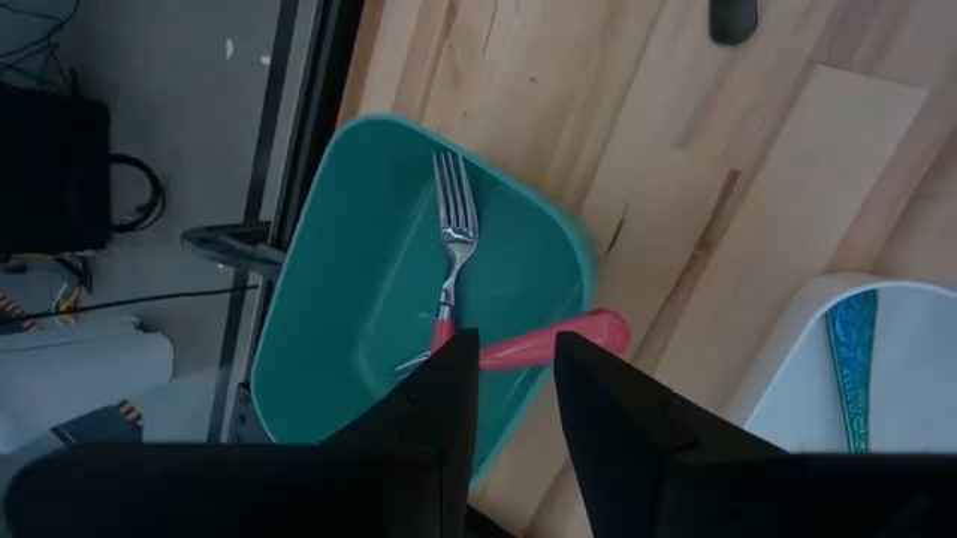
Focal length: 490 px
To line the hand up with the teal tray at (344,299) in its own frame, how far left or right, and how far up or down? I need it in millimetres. 98 left, then 65 down
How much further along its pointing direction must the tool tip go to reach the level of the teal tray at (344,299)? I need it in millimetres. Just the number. 186
